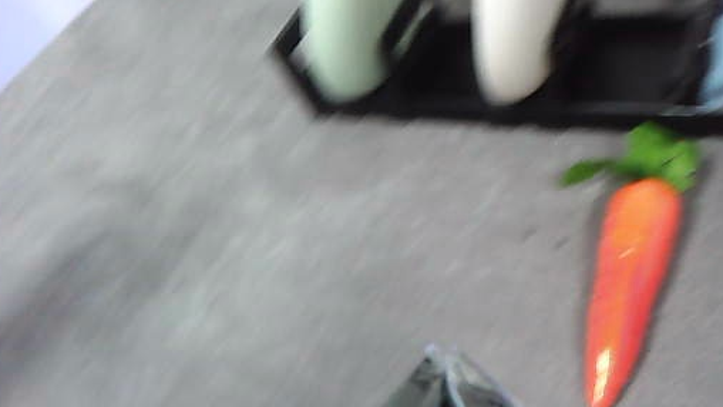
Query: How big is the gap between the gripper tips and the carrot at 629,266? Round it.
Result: approximately 10 in
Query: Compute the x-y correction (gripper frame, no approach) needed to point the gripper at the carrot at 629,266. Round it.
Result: right by 4 in / down by 3 in
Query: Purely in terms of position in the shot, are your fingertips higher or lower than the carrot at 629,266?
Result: lower
